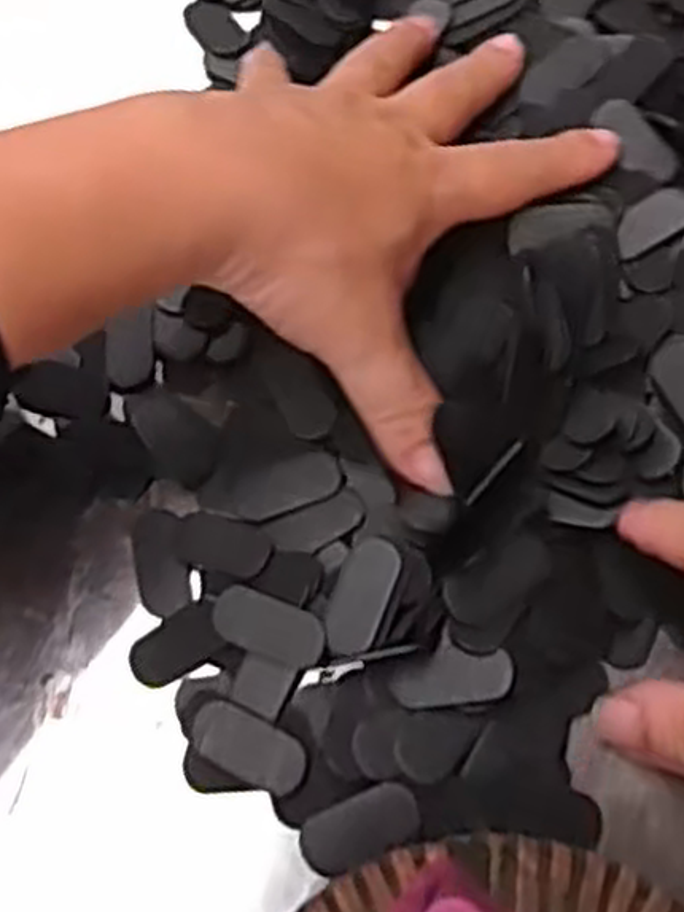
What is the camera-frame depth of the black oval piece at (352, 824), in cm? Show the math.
Edge pixels: (302, 856), (417, 803)
Real size parallel to the image plane ≈ 3.3 cm
Apparent size = √((417 − 302)² + (856 − 803)²) = 127 px
Focal length ≈ 1170 px
Depth = focal length × real size ÷ apparent size = 1170 × 3.3 ÷ 127 = 30.4 cm
